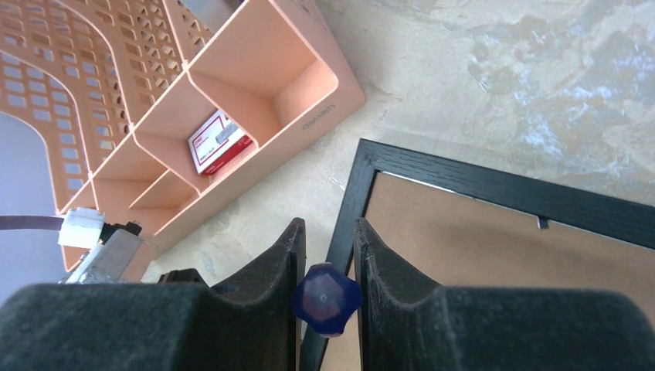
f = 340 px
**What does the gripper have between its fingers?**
a shiny dark blue, faceted object

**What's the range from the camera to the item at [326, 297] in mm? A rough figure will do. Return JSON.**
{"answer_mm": 98}

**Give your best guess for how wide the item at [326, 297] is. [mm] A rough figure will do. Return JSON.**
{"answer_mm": 18}

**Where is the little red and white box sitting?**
in a compartment of the peach plastic organizer

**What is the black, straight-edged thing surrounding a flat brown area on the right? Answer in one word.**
frame

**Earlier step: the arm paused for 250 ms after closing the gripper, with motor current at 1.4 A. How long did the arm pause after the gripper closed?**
The arm paused for 250 ms.

